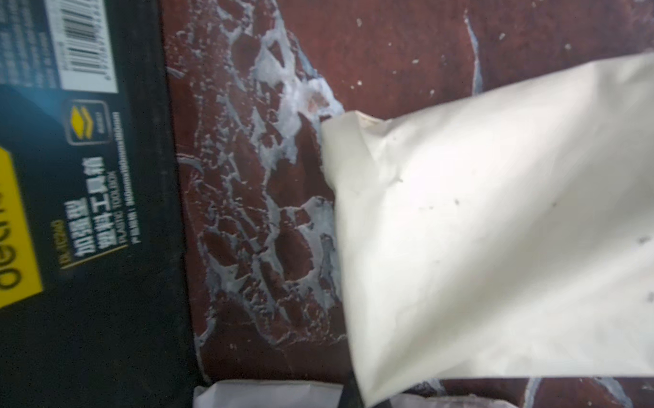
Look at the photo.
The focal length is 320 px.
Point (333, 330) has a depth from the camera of 6 inches.
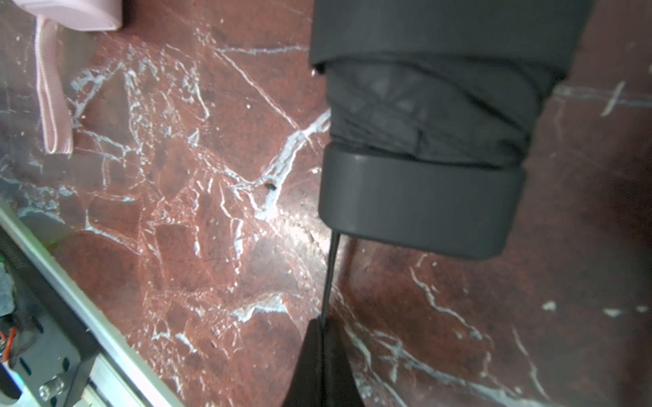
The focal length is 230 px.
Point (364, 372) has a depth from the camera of 4 inches.
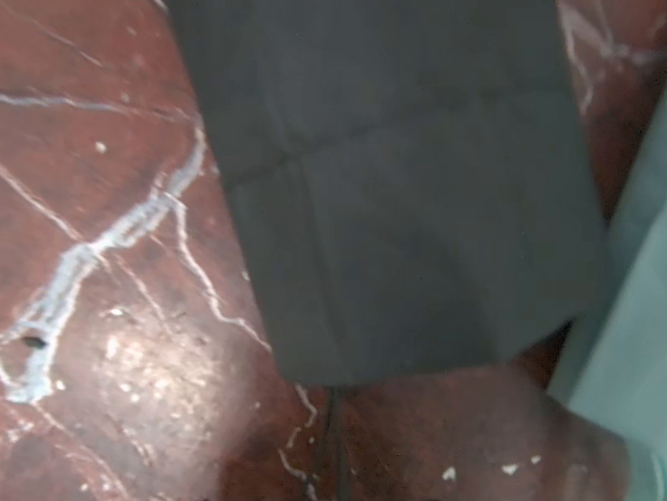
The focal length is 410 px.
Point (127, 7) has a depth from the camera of 4 inches.
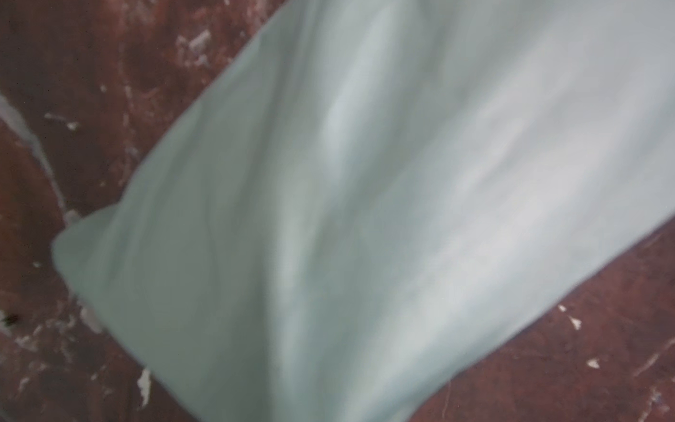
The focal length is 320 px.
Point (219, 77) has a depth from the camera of 3 inches.
